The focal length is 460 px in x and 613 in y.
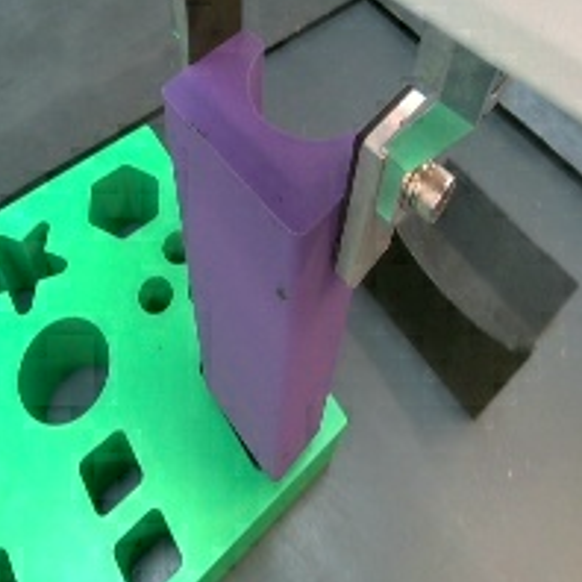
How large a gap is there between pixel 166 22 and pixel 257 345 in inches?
13.08

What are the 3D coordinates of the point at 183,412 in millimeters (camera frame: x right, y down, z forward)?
(-61, 52, 260)

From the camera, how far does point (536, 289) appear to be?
0.361 metres

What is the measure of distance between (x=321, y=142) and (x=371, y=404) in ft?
0.727

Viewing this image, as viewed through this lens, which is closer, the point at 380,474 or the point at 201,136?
the point at 201,136

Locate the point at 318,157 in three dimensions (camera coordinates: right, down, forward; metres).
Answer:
(0.008, -0.029, 0.132)

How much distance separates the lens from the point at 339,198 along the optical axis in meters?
0.127

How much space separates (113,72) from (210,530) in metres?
0.310

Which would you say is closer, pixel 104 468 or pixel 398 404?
pixel 104 468

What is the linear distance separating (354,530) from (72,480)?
0.169 metres

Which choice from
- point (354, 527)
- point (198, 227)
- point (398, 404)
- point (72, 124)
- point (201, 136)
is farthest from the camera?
point (72, 124)

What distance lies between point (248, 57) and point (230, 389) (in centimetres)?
12.1

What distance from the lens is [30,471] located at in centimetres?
23.5

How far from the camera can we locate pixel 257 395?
20.0 cm

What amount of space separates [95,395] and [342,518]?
17.2 centimetres

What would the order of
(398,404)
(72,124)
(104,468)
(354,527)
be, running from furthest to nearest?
(72,124) → (398,404) → (354,527) → (104,468)

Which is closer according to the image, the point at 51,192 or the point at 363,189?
the point at 363,189

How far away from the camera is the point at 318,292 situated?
0.486ft

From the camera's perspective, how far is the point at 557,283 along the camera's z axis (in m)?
0.354

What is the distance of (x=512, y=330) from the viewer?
1.186 feet

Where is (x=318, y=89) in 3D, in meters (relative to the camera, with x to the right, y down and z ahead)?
(0.028, -0.154, 0.466)

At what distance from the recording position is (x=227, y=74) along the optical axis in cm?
14.6

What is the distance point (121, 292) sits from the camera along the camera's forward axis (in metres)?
0.287
